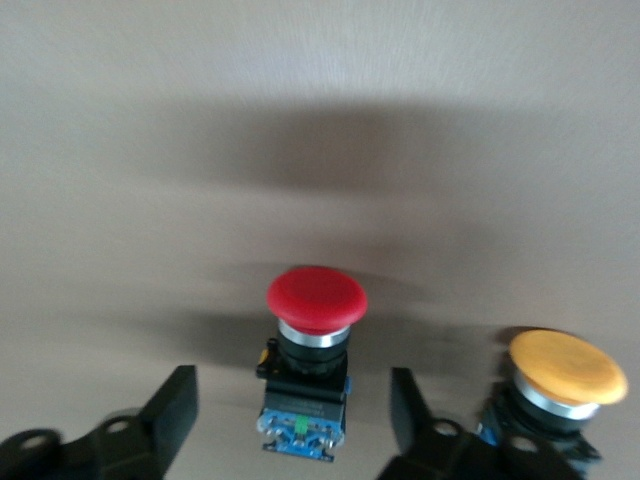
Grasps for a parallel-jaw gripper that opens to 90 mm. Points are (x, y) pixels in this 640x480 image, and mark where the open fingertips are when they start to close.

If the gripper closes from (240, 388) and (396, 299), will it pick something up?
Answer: Yes

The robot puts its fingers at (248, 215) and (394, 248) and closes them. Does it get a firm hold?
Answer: No

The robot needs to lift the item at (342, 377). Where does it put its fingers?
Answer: [[242, 344], [372, 364]]

